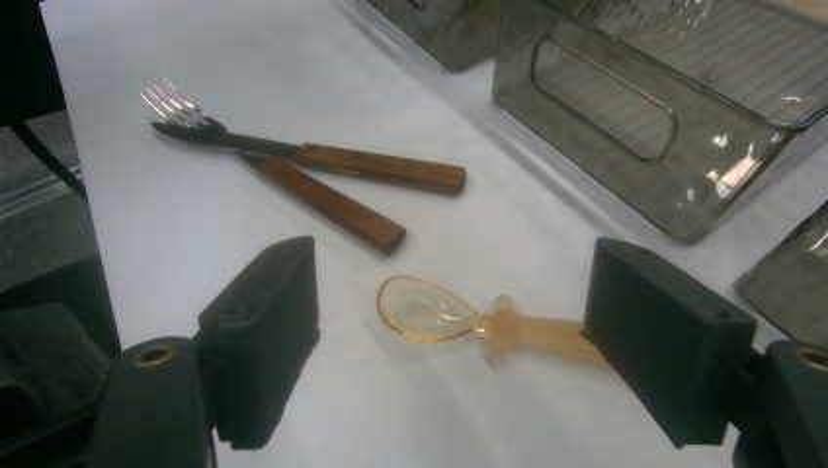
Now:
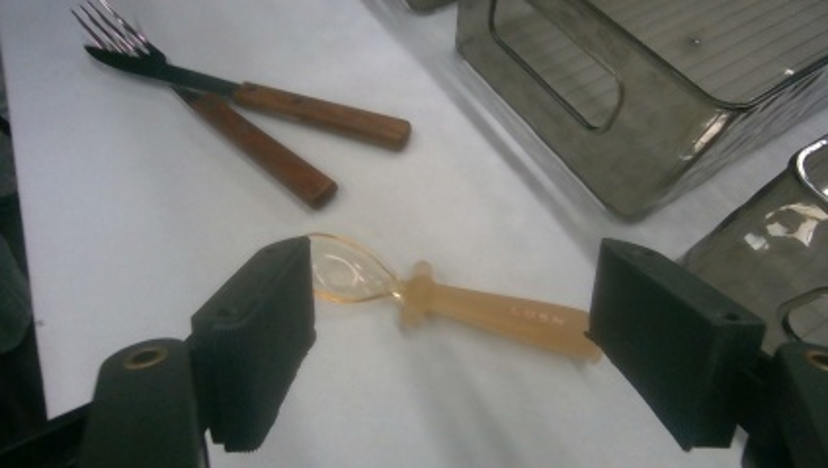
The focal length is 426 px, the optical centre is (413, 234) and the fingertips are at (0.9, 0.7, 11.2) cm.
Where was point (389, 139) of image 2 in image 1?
[448, 185]
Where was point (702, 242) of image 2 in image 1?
[766, 259]
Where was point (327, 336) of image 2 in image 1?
[417, 373]
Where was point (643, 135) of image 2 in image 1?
[695, 162]
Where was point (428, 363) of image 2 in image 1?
[518, 395]
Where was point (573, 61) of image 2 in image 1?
[601, 102]
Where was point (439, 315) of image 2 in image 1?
[525, 346]
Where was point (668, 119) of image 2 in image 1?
[722, 145]
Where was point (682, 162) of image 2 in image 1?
[737, 184]
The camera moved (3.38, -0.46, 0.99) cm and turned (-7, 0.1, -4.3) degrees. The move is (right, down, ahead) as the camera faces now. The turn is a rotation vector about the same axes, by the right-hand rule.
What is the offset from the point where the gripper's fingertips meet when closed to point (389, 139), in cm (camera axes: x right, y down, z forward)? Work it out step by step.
Match in image 1: (448, 185)
Lens distortion: small
With the camera's turn undone = (448, 185) rotated by (7, -0.1, 4.3) degrees = (454, 134)
Shift in x = 454 - 389 = 65 px
Pixels from centre = 454 - 413 = 41 px
Depth = (focal length * move right - pixels from centre * move ahead) / shift = (426 * 3.38 - 41 * 0.99) / 65 = (1439.88 - 40.59) / 65 = 1399.29 / 65 = 21.5 cm
Right of the camera = (x - centre x) * depth / focal length = (389 - 413) * 21.5 / 426 = -1.2 cm
Down from the camera = (y - centre y) * depth / focal length = (139 - 234) * 21.5 / 426 = -4.8 cm
Offset = (right, down, depth) - fingertips = (-1.2, -4.8, 21.5) - (0.9, 0.7, 11.2) = (-2.1, -5.5, 10.3) cm
Between the fingers? no
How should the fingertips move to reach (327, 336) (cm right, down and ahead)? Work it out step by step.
Match in image 1: (417, 373)
Lens distortion: small
With the camera's turn undone = (417, 373) rotated by (7, -0.1, 4.3) degrees = (408, 317)
Shift in x = 408 - 327 = 81 px
Pixels from centre = 408 - 413 = -5 px
Depth = (focal length * move right - pixels from centre * move ahead) / shift = (426 * 3.38 - (-5) * 0.99) / 81 = (1439.88 - (-4.95)) / 81 = 1444.83 / 81 = 17.8 cm
Right of the camera = (x - centre x) * depth / focal length = (327 - 413) * 17.8 / 426 = -3.6 cm
Down from the camera = (y - centre y) * depth / focal length = (336 - 234) * 17.8 / 426 = 4.3 cm
Offset = (right, down, depth) - fingertips = (-3.6, 4.3, 17.8) - (0.9, 0.7, 11.2) = (-4.5, 3.6, 6.6) cm
Between the fingers? no
